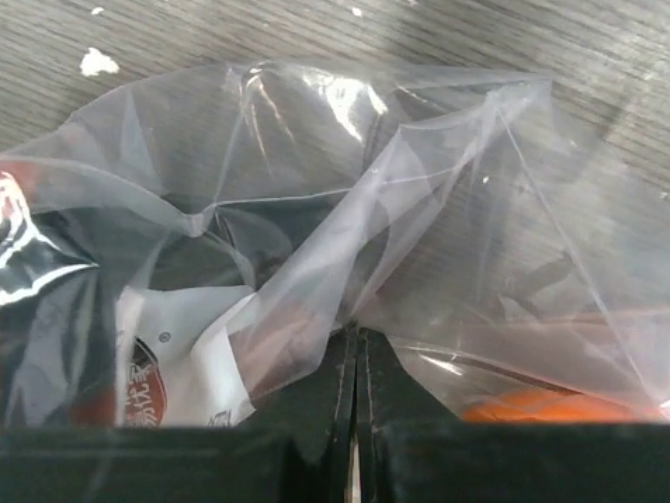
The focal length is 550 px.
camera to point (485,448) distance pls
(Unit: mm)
33 millimeters
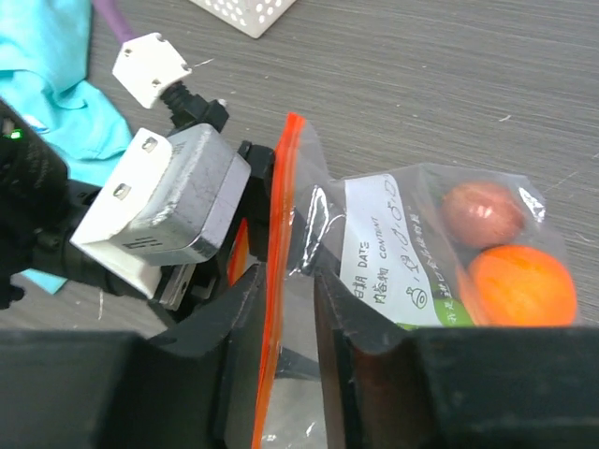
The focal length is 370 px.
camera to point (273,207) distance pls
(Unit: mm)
198 millimeters
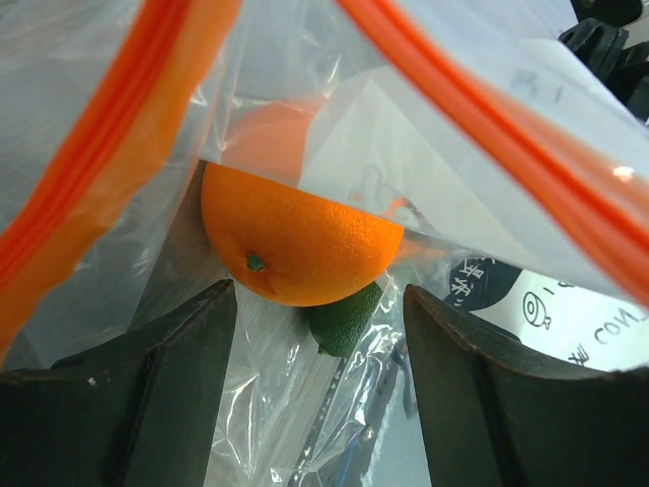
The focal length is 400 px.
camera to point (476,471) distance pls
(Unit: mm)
82 millimeters
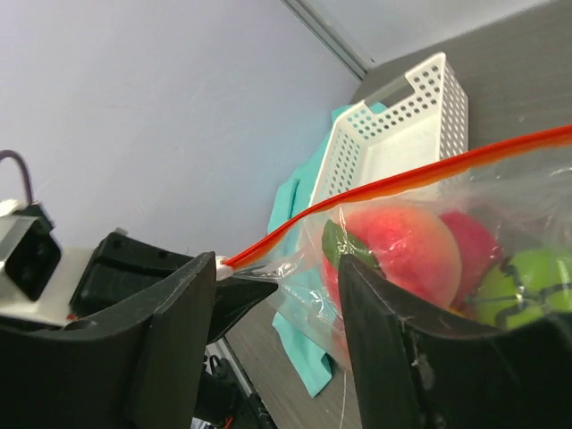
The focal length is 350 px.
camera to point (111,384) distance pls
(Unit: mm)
60 millimeters
